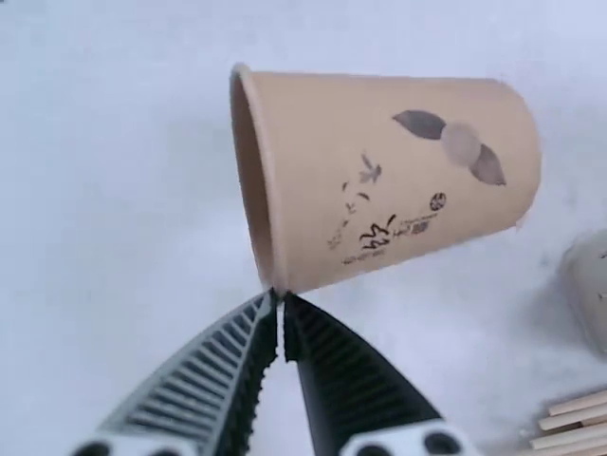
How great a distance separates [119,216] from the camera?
296 millimetres

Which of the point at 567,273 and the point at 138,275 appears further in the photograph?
the point at 138,275

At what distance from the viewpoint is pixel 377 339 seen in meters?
0.259

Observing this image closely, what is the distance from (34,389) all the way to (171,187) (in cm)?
18.5

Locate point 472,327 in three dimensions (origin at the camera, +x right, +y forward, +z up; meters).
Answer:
(0.097, 0.246, -0.056)

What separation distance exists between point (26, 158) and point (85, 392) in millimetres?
174

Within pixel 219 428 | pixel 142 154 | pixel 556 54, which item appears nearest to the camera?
pixel 219 428

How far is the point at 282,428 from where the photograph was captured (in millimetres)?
273

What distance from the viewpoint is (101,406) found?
0.996ft

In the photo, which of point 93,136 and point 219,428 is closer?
point 219,428

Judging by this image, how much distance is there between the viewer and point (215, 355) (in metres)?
0.100

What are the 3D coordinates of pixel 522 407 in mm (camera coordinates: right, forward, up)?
(122, 240, -99)

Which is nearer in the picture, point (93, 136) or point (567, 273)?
point (567, 273)

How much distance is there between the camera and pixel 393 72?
0.823ft

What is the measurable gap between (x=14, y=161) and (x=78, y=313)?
0.397ft

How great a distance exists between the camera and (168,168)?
286 mm

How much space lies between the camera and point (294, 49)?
0.863 feet

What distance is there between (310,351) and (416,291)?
0.524 ft

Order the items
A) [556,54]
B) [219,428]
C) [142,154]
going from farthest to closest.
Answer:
[142,154], [556,54], [219,428]

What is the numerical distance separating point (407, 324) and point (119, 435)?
202 millimetres

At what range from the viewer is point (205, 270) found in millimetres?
283

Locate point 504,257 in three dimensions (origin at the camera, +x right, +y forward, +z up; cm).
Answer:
(11.3, 24.1, -1.6)

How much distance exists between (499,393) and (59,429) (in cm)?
30.1
